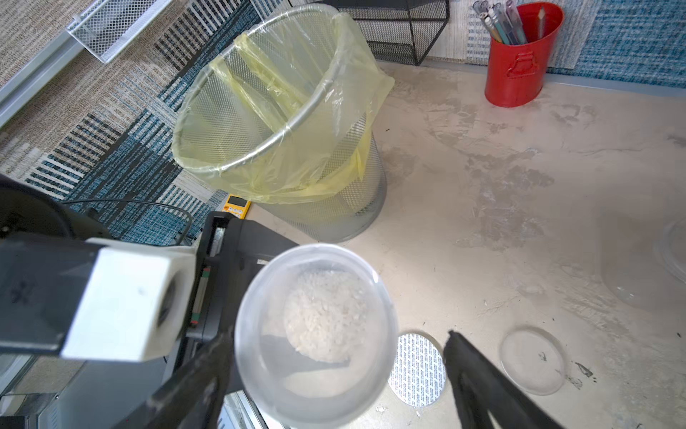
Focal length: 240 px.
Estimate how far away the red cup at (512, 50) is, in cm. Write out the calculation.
Real size ≈ 9.3 cm
Endpoints: (490, 44), (547, 62)
Apparent size = √((547 − 490)² + (62 − 44)²) = 60 px
Depth = focal length × real size / apparent size = 240 × 9.3 / 60 = 37.2 cm
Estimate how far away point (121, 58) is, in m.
0.493
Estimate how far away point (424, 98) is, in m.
0.546
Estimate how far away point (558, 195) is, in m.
0.363
